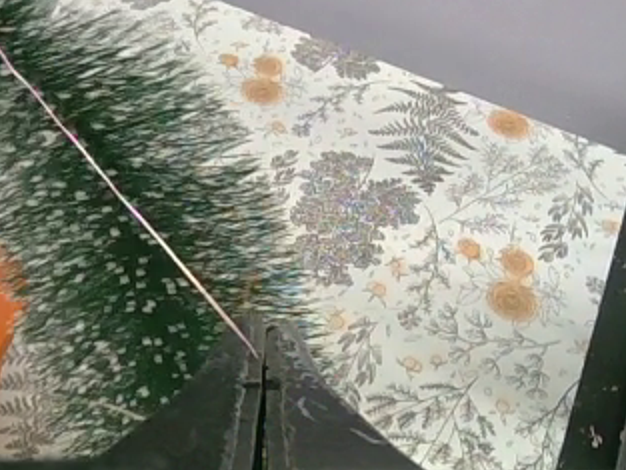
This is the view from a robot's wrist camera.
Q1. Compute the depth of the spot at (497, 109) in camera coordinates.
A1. 77.2 cm

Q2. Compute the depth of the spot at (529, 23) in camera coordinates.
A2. 75.7 cm

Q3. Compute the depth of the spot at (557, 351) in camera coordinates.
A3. 58.6 cm

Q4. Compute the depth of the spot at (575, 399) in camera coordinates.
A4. 56.2 cm

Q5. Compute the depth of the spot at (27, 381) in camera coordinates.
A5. 50.5 cm

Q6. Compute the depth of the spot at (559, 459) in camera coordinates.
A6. 52.7 cm

